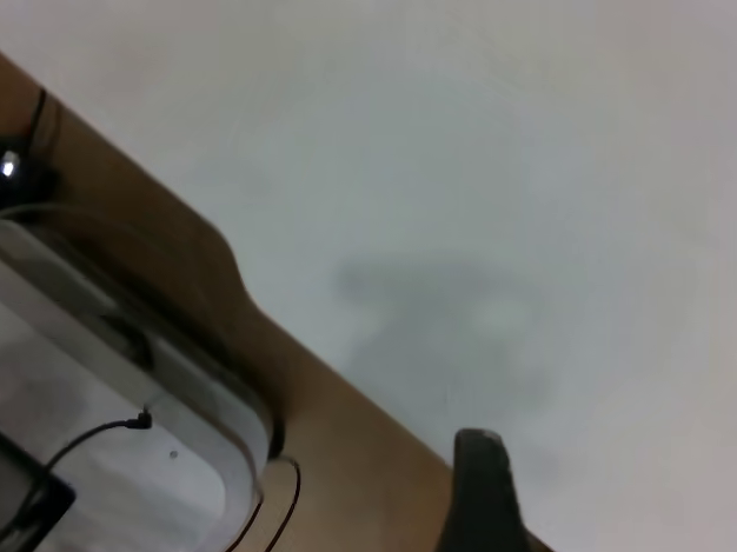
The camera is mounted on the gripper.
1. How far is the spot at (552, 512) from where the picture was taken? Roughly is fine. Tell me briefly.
506 mm.
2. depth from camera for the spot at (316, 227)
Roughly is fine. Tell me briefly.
492 mm from the camera.
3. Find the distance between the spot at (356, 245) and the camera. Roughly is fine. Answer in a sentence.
I'd say 493 mm.
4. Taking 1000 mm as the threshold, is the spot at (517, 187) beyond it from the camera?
No.
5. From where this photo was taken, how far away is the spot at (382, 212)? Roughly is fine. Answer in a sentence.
The depth is 492 mm.
